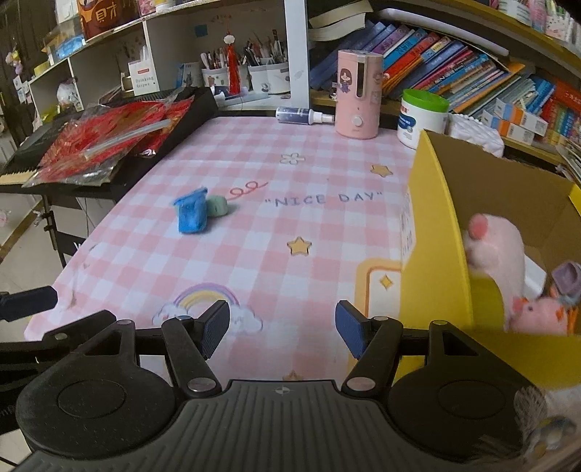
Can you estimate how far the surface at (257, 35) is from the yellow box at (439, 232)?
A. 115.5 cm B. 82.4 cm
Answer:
B.
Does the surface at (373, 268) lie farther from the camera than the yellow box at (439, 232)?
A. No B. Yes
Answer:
B.
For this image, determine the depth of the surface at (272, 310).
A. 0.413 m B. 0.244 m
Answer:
B.
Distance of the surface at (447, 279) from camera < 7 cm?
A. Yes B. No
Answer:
B.
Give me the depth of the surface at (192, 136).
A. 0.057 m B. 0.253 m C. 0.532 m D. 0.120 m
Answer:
C.
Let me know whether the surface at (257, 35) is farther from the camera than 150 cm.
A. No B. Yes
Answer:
A.
